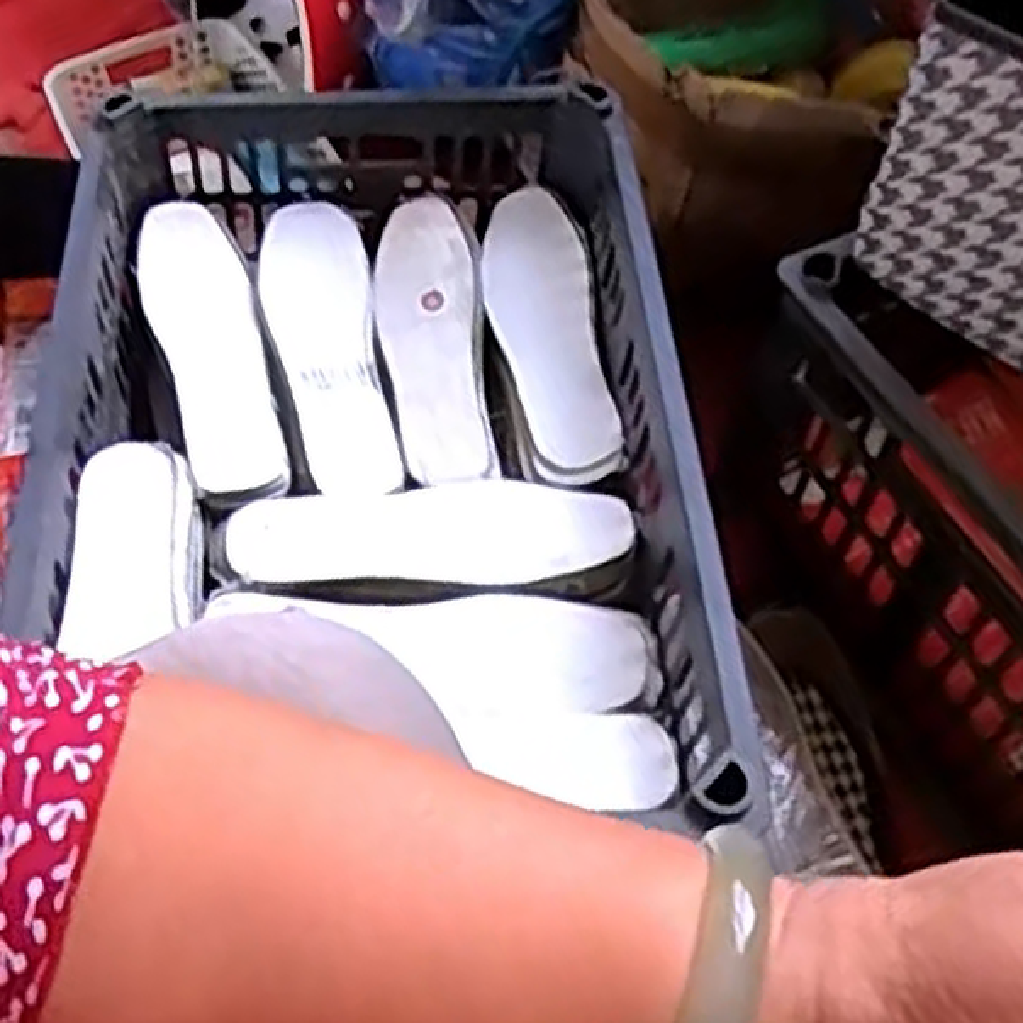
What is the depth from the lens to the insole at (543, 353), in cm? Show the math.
Edges: (519, 187), (579, 487)
Physical size across the line of sight ≈ 19.4 cm
Size in pixels = √((579 - 519)² + (487 - 187)²) = 306 px
Focal length ≈ 1280 px
Distance = focal length · physical size / size in pixels = 1280 · 19.4 / 306 = 81.2 cm
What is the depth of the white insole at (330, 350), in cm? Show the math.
Edges: (301, 202), (351, 496)
Physical size across the line of sight ≈ 18.9 cm
Size in pixels = √((351 - 301)² + (496 - 202)²) = 298 px
Distance = focal length · physical size / size in pixels = 1280 · 18.9 / 298 = 81.2 cm
